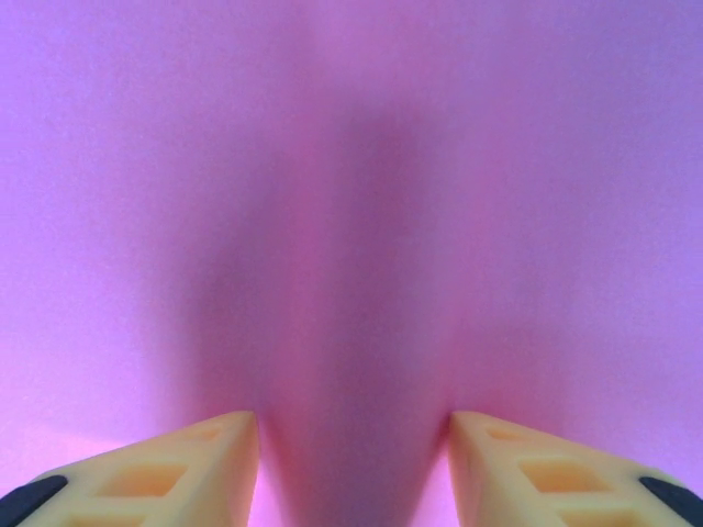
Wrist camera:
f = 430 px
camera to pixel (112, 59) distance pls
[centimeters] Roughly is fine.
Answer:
Roughly 7 cm.
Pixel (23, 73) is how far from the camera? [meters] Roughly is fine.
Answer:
0.07 m from the camera.
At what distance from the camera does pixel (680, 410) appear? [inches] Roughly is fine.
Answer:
It's roughly 4 in from the lens.
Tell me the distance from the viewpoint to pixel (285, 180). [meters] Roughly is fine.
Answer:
Maybe 0.08 m.
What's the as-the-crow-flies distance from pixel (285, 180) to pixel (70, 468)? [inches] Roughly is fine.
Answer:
Just about 2 in.
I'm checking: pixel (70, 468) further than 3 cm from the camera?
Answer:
yes
